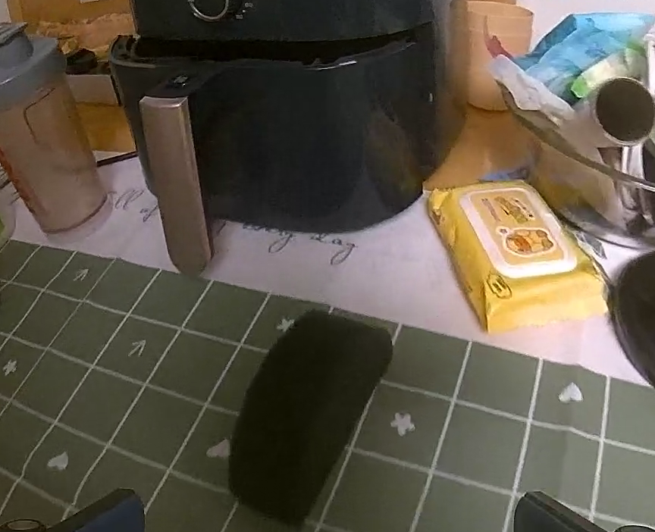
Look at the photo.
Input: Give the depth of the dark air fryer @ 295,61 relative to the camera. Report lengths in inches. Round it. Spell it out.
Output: Fourteen inches
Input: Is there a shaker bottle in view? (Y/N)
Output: Y
